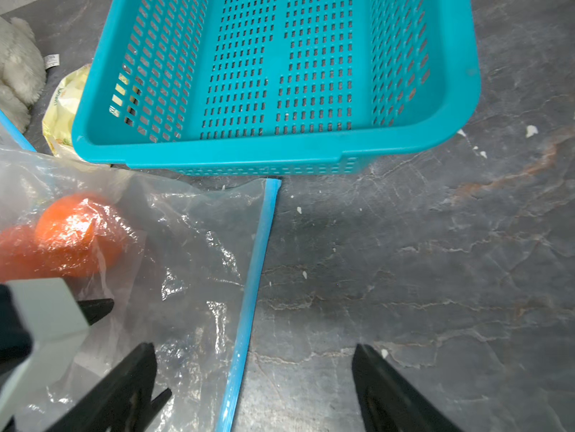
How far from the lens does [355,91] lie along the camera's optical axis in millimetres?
254

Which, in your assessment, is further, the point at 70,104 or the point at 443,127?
the point at 70,104

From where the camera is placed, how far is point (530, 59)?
24.0 centimetres

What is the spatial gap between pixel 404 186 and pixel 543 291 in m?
0.112

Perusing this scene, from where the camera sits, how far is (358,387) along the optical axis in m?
0.095

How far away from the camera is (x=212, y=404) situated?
20.0 cm

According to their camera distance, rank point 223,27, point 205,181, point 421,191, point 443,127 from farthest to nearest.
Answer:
point 223,27 > point 205,181 > point 421,191 > point 443,127

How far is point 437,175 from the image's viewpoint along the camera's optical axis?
22.6 cm

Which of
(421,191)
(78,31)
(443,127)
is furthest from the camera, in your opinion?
(78,31)

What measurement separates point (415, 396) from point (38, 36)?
0.699m

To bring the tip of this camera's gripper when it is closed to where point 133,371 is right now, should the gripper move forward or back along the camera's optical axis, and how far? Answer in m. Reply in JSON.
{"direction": "back", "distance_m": 0.022}

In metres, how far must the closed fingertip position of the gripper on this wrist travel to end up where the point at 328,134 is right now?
0.106

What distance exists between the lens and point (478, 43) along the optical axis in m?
0.252

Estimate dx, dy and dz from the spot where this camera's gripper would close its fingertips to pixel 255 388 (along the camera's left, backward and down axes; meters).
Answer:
(0.017, -0.105, 0.083)

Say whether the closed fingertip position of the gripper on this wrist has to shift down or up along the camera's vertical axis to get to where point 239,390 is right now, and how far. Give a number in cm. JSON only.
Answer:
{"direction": "down", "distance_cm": 8.7}

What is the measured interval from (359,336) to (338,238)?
2.94 inches

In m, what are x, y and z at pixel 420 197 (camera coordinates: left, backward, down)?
(-0.112, -0.222, -0.015)

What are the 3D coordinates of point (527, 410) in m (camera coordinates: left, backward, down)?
(-0.154, -0.177, 0.118)

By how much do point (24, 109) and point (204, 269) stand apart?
15.92 inches

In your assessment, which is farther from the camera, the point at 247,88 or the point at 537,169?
the point at 247,88

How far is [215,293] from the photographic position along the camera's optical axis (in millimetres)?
224

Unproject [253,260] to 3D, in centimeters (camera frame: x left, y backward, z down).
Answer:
(3.4, -22.7, 3.9)

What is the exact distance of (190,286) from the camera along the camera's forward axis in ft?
0.754

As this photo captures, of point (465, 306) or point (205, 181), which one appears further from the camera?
point (205, 181)

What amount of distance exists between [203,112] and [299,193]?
0.150 metres

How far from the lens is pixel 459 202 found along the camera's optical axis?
0.217 m

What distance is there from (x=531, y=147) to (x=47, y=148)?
1.841 feet
